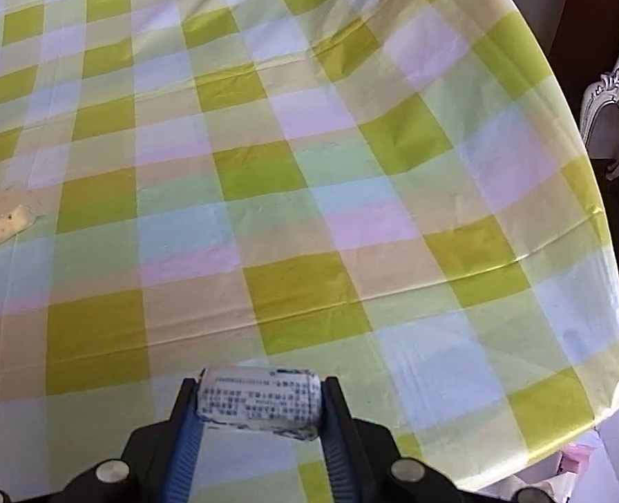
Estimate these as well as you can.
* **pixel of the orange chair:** Can't see any orange chair
* **depth to the small white wrapped snack:** 102 millimetres
